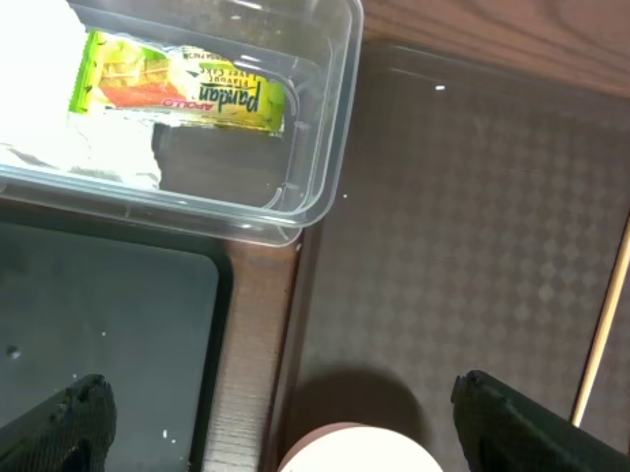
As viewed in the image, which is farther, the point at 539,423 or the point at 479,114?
the point at 479,114

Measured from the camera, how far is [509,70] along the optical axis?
365 mm

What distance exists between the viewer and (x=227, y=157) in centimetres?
31.3

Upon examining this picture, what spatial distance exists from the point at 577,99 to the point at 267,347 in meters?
0.315

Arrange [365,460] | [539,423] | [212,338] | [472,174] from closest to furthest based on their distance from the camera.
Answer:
1. [539,423]
2. [365,460]
3. [212,338]
4. [472,174]

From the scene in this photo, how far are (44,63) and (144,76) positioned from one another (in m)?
0.060

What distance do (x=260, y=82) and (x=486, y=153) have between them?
18.2 cm

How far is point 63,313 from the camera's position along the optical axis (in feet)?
0.926

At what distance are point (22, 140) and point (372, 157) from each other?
0.238m

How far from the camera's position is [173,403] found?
0.290m

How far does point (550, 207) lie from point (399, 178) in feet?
0.409

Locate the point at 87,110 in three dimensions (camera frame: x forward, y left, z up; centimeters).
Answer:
(26.3, 14.0, 7.7)

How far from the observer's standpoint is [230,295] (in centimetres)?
30.5

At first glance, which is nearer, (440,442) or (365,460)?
(365,460)

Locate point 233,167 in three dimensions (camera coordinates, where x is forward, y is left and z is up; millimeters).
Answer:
(313, 59, 49)

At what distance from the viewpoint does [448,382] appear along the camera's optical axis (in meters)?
0.328

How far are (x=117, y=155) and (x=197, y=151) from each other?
2.14 inches

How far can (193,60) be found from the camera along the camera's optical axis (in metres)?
0.298

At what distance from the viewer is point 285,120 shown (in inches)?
12.46

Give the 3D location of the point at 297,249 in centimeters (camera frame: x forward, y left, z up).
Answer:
(31.9, 1.3, -1.0)

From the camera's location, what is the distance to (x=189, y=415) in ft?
0.954

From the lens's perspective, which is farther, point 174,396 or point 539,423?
point 174,396

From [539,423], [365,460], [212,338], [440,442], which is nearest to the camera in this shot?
[539,423]
